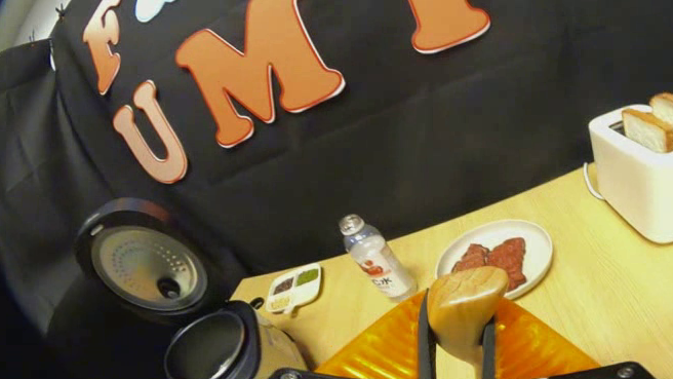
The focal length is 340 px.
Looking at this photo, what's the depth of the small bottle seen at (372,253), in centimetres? Approximately 49.8 cm.
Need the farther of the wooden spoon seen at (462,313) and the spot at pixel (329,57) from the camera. That's the spot at pixel (329,57).
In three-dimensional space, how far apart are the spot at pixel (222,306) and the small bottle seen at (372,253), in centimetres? I'd say 28.4 cm.
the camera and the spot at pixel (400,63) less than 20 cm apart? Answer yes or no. No.
